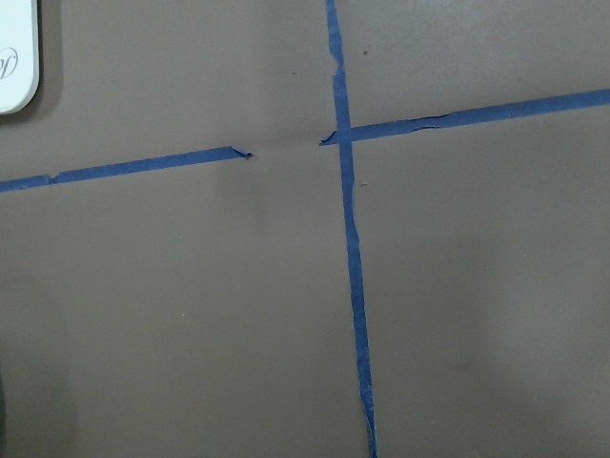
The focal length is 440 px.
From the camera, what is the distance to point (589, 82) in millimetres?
284

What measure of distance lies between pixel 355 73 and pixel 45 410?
0.400 meters

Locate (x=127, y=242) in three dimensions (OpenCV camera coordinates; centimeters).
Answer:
(-15.3, 1.3, 37.6)

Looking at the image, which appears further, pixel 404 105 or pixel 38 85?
pixel 38 85

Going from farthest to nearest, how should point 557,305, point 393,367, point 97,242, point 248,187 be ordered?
point 97,242
point 248,187
point 393,367
point 557,305

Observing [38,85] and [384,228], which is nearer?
[384,228]

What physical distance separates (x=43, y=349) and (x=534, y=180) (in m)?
0.430

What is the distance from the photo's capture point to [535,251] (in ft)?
0.966

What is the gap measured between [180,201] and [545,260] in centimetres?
27.5

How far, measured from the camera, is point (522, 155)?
0.295 m

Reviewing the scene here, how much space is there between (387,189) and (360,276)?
0.066m

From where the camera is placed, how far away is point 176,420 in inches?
14.44

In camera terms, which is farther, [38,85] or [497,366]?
[38,85]

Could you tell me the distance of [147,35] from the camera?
1.204 feet

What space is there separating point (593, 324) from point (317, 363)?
189 mm

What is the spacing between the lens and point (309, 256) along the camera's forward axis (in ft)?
1.099

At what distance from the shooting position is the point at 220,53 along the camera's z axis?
0.350 meters

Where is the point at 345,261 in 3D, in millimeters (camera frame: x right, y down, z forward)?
(29, 26, 328)

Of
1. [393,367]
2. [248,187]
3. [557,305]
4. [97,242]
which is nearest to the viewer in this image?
[557,305]

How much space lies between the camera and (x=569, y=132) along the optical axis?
288 mm

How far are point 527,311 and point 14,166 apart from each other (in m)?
0.446

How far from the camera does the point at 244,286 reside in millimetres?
349

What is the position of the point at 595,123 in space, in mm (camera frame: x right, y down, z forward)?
(187, -67, 284)
